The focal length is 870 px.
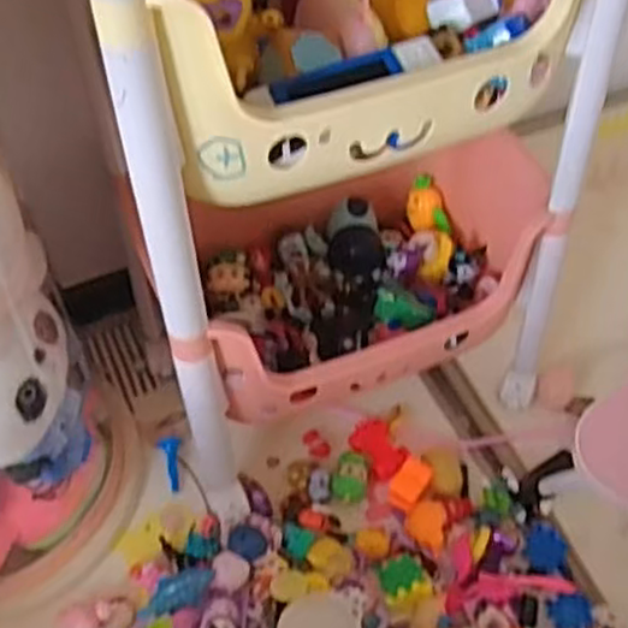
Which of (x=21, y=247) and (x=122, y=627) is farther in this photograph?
(x=122, y=627)

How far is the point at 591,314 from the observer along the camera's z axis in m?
1.031

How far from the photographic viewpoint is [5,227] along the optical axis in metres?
0.593

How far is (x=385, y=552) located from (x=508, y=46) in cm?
46.8

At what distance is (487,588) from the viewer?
2.625ft

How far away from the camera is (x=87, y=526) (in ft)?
2.771

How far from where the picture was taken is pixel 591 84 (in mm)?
647

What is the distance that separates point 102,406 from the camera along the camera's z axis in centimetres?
88.0

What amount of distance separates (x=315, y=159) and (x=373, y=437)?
0.379 metres

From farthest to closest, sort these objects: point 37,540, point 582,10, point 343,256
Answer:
point 343,256, point 37,540, point 582,10

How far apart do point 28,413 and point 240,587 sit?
26.8cm

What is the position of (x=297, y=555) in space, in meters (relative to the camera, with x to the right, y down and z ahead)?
(-0.015, 0.227, 0.833)

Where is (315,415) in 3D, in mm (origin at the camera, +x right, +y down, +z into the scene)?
(2, 110, 956)

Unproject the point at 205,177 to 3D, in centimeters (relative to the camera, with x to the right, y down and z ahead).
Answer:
(-7.4, -9.3, 58.6)

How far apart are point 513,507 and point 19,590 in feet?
1.540

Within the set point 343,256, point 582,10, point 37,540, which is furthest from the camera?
point 343,256

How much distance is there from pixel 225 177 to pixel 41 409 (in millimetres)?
248

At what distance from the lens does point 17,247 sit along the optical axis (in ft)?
2.009

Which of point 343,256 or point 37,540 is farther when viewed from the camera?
point 343,256

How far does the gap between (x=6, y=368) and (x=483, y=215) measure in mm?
514

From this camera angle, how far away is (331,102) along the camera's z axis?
0.584m

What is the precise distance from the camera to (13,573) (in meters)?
0.802
